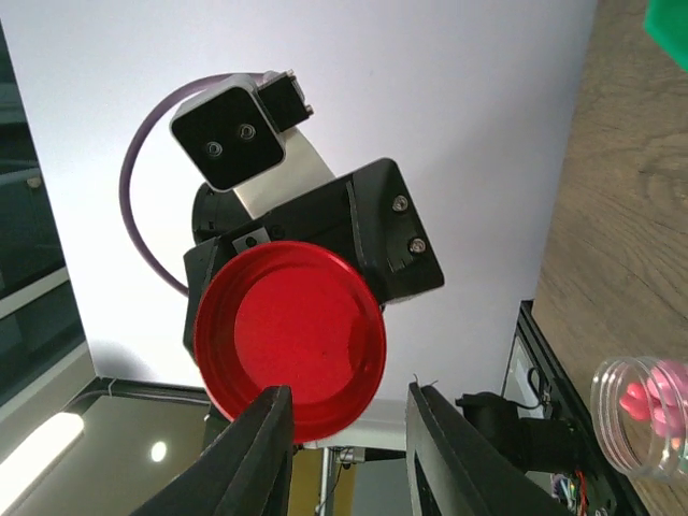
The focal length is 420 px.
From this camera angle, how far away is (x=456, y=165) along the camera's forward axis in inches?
27.49

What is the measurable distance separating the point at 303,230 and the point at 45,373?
2722 millimetres

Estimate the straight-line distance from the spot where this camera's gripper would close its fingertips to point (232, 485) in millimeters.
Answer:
43

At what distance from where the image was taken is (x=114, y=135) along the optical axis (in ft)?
2.467

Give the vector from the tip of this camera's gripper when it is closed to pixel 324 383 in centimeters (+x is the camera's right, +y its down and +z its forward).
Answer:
(-0.8, 0.9, 5.0)

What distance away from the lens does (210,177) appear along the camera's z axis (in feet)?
0.680

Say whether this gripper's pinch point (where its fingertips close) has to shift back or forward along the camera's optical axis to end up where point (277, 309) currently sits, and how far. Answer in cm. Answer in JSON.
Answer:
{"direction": "forward", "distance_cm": 5.2}

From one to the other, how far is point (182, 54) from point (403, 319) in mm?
613

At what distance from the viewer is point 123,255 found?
0.850 m

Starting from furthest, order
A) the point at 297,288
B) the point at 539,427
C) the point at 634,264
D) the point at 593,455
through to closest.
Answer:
the point at 539,427, the point at 593,455, the point at 634,264, the point at 297,288

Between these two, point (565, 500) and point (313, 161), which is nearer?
point (313, 161)

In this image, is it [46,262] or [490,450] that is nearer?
[490,450]

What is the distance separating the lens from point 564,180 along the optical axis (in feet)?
2.022

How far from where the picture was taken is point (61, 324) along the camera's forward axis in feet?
8.501

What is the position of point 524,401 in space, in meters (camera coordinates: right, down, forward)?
(0.315, 0.248, 0.720)

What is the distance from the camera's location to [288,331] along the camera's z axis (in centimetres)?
14.7

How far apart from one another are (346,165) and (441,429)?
679mm

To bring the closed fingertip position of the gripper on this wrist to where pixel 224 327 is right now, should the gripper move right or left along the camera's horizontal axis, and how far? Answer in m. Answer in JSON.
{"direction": "left", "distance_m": 0.043}

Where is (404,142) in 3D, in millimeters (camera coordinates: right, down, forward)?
(104, -192, 695)

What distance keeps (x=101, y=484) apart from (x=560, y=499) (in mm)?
2948

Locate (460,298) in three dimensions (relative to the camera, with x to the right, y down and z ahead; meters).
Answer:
(0.225, 0.076, 0.794)

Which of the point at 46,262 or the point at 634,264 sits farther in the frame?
the point at 46,262

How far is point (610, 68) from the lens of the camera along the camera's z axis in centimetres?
49.9

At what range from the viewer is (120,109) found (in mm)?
731

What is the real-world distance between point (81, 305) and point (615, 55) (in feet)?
3.477

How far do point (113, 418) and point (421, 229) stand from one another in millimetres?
3134

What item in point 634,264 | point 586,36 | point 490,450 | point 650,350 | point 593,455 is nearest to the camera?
point 490,450
